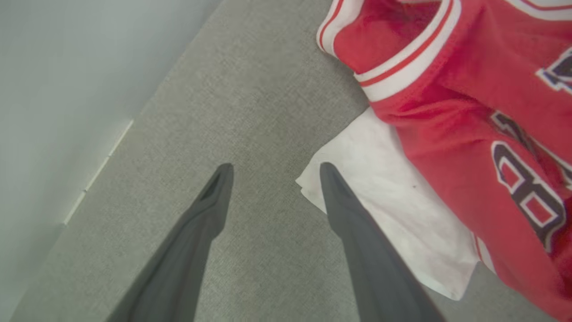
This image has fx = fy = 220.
Operator: Of point column 226, row 93 and point column 471, row 161, which has the smaller depth?
Robot: point column 471, row 161
Operator: Of point column 465, row 162 and point column 313, row 219, which has the smaller depth?
Robot: point column 465, row 162
Operator: Of point column 415, row 96 and point column 313, row 242, which has the smaller depth?
Robot: point column 415, row 96
Operator: What distance separates point column 378, row 88 from the camera? (Unit: centimeters)
Robot: 14.7
Operator: Measure point column 471, row 161 to point column 313, row 219, straight line. (Unit: centimeters)
Robot: 10.7
